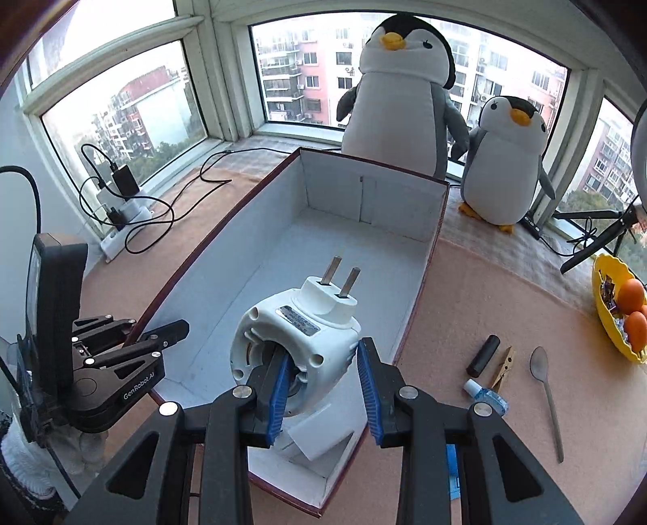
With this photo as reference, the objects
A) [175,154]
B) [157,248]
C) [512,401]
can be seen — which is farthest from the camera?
[175,154]

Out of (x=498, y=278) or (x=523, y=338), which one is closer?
(x=523, y=338)

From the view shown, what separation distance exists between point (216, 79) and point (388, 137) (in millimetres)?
441

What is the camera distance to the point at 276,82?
449 millimetres

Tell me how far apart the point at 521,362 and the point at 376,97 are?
39.6cm

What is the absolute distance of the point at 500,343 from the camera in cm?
23.3

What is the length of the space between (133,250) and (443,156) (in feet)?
1.79

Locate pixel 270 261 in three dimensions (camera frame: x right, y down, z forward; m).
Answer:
(-0.069, -0.025, 0.313)

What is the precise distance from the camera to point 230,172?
455 mm

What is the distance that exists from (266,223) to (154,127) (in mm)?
441

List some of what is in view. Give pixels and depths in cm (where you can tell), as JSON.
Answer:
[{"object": "small blue bottle", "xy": [487, 398]}, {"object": "black cylinder", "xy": [483, 355], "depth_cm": 21.5}, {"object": "yellow fruit bowl", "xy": [607, 315]}, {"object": "red box", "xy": [425, 259]}, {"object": "clothespin", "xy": [504, 368], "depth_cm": 20.8}, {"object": "spoon", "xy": [548, 392]}]

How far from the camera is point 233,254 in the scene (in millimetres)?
249

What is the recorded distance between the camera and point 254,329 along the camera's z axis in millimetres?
105

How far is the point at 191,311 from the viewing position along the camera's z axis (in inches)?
8.57

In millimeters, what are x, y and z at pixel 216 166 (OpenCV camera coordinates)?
(-241, -255, 479)

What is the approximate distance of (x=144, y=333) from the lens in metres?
0.16

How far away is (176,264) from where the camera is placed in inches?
12.81

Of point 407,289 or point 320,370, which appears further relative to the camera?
point 407,289
